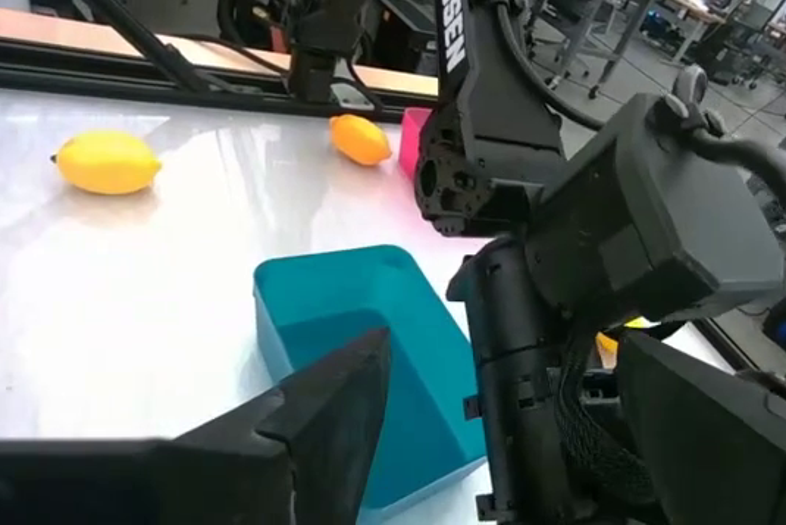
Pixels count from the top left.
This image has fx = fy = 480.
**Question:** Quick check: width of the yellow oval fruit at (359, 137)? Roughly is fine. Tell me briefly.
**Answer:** 48 mm

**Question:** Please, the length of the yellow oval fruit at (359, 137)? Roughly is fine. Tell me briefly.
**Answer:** Roughly 77 mm at its longest.

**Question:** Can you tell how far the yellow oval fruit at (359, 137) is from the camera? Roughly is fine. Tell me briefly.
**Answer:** Maybe 553 mm.

